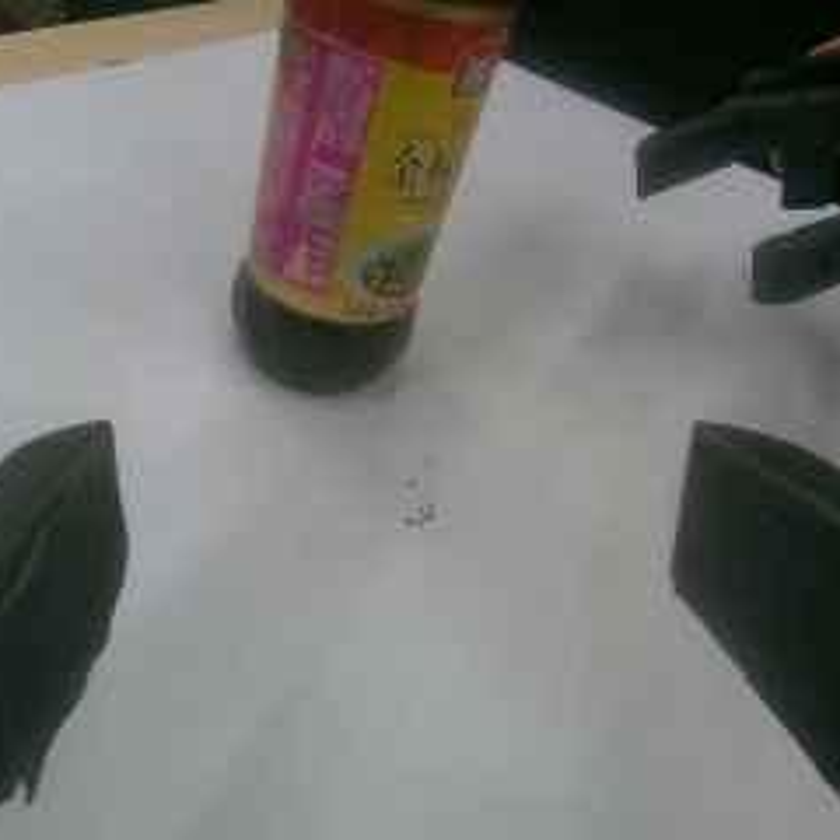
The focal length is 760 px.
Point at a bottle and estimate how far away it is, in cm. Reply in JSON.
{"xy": [383, 64], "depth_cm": 18.9}
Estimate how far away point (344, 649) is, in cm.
20.2
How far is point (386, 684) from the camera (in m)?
0.198
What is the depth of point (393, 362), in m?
0.271
